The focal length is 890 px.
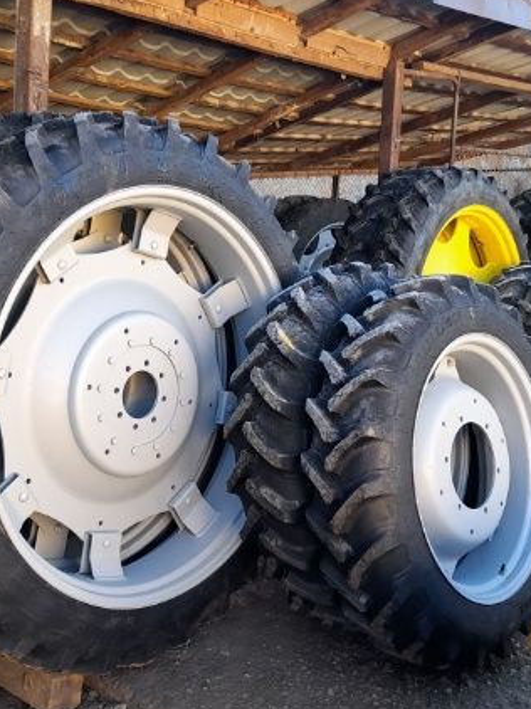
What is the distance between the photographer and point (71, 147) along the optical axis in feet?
8.75

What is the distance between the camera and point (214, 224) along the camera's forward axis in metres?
3.19

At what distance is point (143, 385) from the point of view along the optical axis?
303 centimetres

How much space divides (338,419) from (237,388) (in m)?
0.39

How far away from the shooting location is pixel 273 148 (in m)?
8.29

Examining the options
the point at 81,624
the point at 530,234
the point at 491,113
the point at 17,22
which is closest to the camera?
the point at 81,624

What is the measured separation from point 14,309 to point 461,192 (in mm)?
3115

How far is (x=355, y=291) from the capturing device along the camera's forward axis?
3157 mm

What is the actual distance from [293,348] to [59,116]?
104 centimetres

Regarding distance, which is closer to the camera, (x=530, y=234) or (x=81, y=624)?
(x=81, y=624)

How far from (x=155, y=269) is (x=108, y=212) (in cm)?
26

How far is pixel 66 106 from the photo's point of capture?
6.23 meters

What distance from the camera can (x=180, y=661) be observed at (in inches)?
120

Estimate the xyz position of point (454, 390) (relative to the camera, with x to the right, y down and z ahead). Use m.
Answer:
(0.68, 0.13, 3.20)

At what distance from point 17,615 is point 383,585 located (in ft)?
3.60

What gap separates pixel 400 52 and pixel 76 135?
3.92 meters

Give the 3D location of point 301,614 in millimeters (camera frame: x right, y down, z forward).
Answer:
(139, 1004, 3401)

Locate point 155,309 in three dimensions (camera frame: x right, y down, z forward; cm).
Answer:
(-39, -16, 310)

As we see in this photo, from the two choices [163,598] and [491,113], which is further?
[491,113]

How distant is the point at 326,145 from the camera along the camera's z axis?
8.79 metres

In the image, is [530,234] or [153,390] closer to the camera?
[153,390]

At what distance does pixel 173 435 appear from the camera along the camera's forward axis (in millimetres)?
3083

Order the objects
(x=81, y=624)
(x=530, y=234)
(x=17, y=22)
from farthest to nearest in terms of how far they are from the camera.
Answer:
(x=530, y=234)
(x=17, y=22)
(x=81, y=624)
